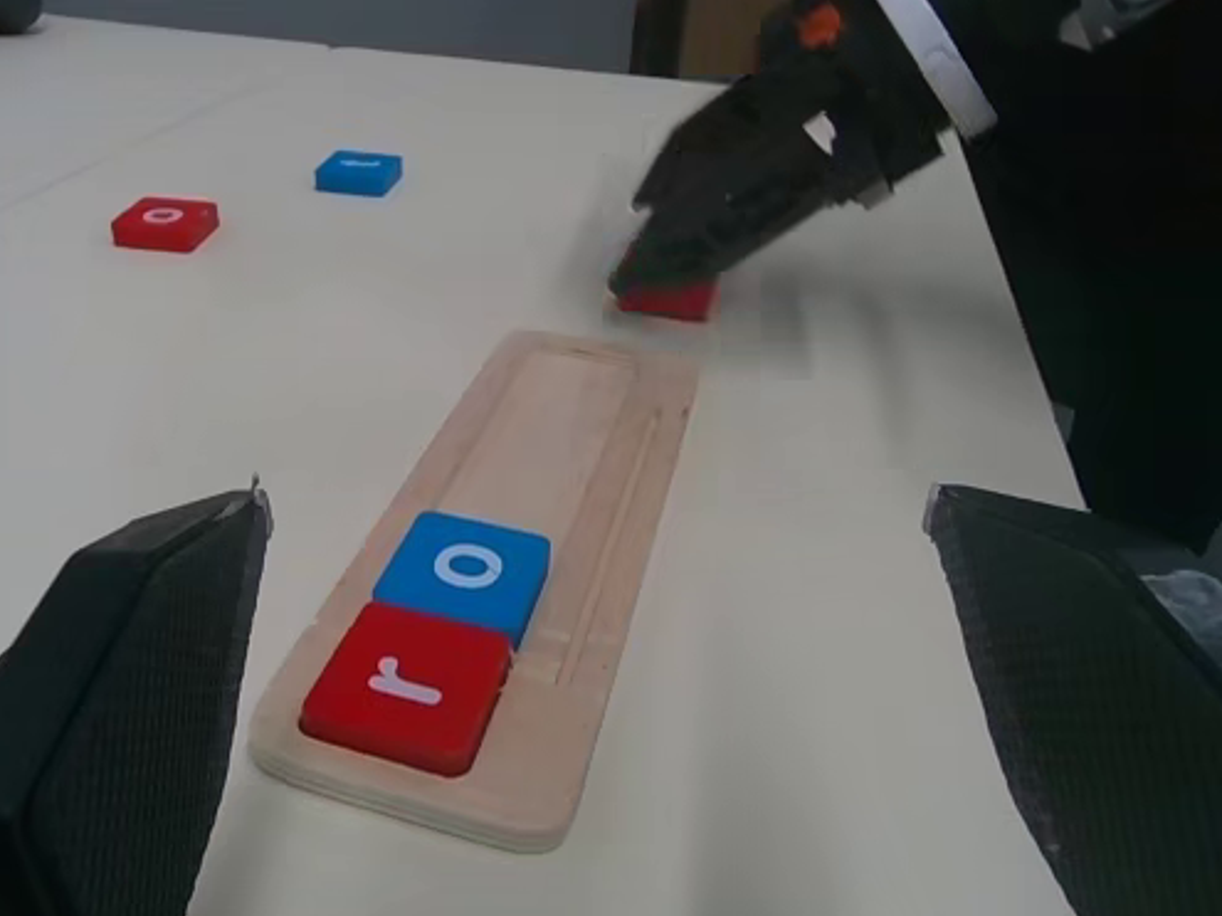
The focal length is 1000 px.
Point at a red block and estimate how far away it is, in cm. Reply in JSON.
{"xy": [406, 690], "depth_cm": 18.4}
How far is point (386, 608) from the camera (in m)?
0.200
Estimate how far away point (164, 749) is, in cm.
7.5
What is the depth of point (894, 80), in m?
0.273
